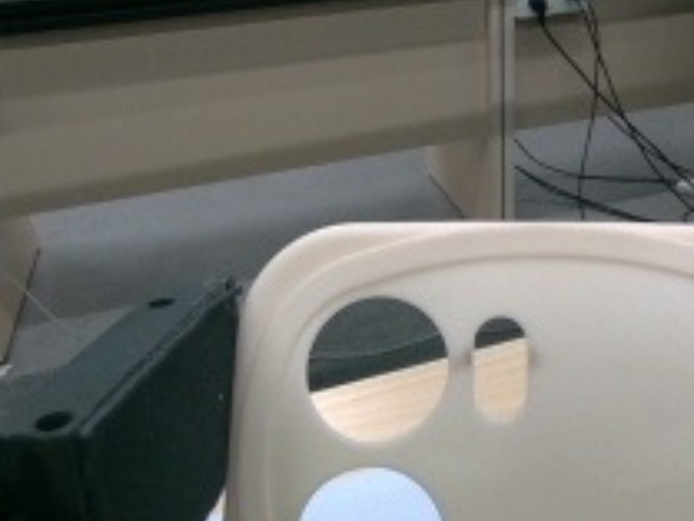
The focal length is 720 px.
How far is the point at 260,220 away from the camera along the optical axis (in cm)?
214.2

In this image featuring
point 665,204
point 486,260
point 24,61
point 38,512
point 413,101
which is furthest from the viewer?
point 665,204

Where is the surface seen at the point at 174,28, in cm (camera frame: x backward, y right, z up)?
(-145.3, -32.0, 44.4)

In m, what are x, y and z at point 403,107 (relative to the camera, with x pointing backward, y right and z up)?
(-1.615, 0.130, 0.341)

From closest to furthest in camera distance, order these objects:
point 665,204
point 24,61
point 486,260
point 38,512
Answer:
1. point 38,512
2. point 486,260
3. point 24,61
4. point 665,204

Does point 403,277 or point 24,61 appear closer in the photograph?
point 403,277

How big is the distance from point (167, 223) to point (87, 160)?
641 millimetres

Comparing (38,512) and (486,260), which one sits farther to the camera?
(486,260)

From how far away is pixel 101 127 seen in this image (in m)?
1.534

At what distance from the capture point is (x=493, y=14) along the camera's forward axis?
4.940 feet

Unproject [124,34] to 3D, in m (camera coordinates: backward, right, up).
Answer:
(-1.446, -0.407, 0.425)

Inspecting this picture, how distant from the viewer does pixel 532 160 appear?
7.209 feet

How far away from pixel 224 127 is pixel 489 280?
5.046 feet

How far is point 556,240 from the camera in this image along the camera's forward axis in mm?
87

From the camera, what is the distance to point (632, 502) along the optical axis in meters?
0.084

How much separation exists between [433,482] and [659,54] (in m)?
1.746

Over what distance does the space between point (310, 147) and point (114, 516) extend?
1.588 metres

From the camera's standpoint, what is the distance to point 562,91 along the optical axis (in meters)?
1.623

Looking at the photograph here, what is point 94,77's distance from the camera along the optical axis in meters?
1.479

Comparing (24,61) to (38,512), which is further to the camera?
(24,61)

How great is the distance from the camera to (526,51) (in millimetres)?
1565

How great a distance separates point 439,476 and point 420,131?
1.603m
